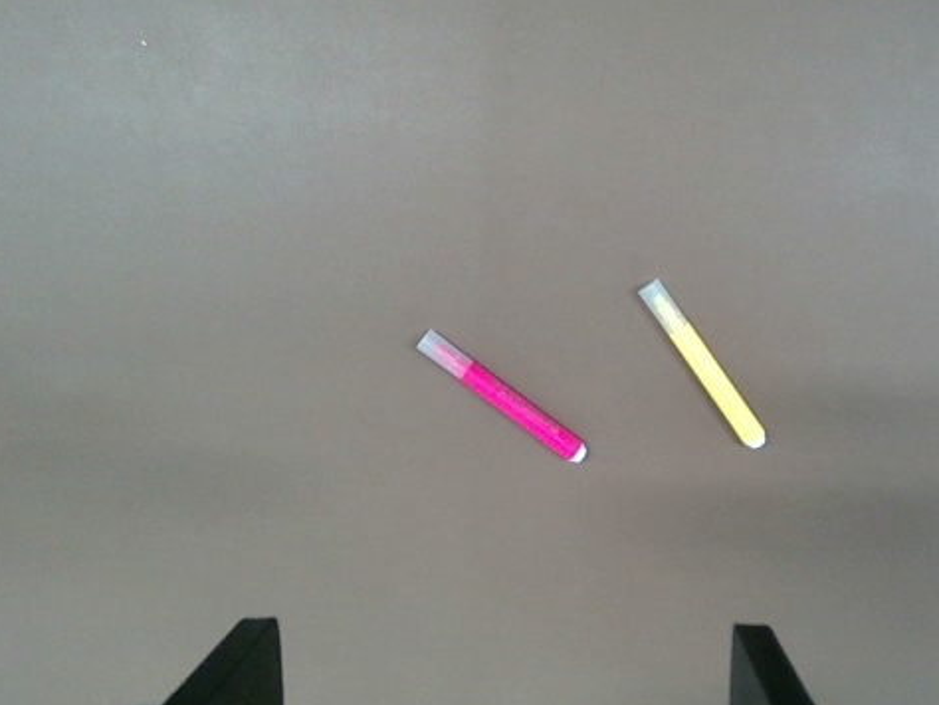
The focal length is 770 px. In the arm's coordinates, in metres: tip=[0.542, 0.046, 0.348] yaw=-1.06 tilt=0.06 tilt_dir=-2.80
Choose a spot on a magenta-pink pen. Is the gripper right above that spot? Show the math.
Magenta-pink pen: pixel (472, 375)
Where the gripper would land: (547, 361)
Error right in the picture ~ -0.049 m
Error up in the picture ~ -0.008 m
Picture right, in the arm's axes = (cos(yaw), sin(yaw)) = (cos(-1.06), sin(-1.06)) = (0.489, -0.872)
Picture up, in the arm's axes = (-sin(yaw), cos(yaw)) = (0.872, 0.489)
Move = error right * picture right + error up * picture up = -0.049 * (0.489, -0.872) + (-0.008) * (0.872, 0.489) = (-0.031, 0.039) m
Target = tip + move = (0.542, 0.046) + (-0.031, 0.039) = (0.511, 0.085) m
Length of the move = sqrt((-0.031)**2 + 0.039**2) = 0.050 m
Lined up (within 0.02 m)? 0.050 >= 0.02, so no
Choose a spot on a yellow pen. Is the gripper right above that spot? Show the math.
Yellow pen: pixel (684, 335)
Where the gripper would land: (547, 361)
Error right in the picture ~ 0.090 m
Error up in the picture ~ 0.017 m
Picture right, in the arm's axes = (cos(yaw), sin(yaw)) = (cos(-1.06), sin(-1.06)) = (0.489, -0.872)
Picture up, in the arm's axes = (-sin(yaw), cos(yaw)) = (0.872, 0.489)
Move = error right * picture right + error up * picture up = 0.090 * (0.489, -0.872) + 0.017 * (0.872, 0.489) = (0.059, -0.070) m
Target = tip + move = (0.542, 0.046) + (0.059, -0.070) = (0.601, -0.024) m
Length of the move = sqrt(0.059**2 + (-0.070)**2) = 0.092 m
Lined up (within 0.02 m)? 0.092 >= 0.02, so no
